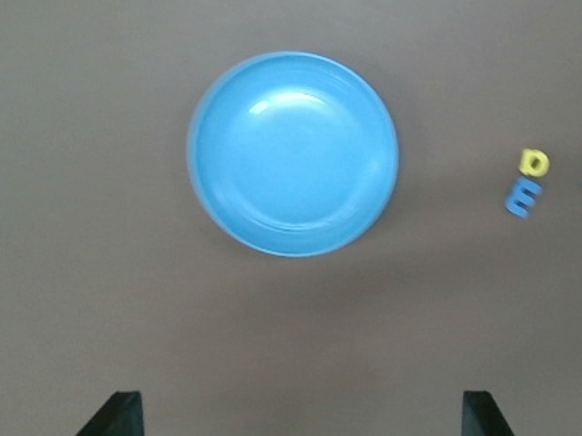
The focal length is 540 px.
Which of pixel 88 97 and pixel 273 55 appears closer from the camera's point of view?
pixel 273 55

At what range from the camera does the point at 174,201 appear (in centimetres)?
56.6

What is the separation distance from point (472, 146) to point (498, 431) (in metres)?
0.440

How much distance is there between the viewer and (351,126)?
1.717 feet

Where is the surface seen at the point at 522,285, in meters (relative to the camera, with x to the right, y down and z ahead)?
(0.244, 0.072, 0.553)

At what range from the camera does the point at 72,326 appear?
0.609 m

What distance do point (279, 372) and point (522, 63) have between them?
408 millimetres

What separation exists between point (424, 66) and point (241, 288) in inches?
11.58

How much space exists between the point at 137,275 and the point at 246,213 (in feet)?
0.459

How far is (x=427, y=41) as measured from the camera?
19.92 inches

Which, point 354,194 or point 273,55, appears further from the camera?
point 354,194

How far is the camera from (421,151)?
0.531m

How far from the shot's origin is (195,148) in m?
0.525

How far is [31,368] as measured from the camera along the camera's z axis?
0.625 meters

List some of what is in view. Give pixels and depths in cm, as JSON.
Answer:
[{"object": "blue plate", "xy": [294, 154], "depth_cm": 53.6}]

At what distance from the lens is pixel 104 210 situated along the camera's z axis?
57.5 centimetres

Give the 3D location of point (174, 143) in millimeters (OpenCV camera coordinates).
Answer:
(-116, -75, 552)

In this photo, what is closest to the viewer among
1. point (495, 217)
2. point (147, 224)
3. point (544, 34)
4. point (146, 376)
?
point (544, 34)
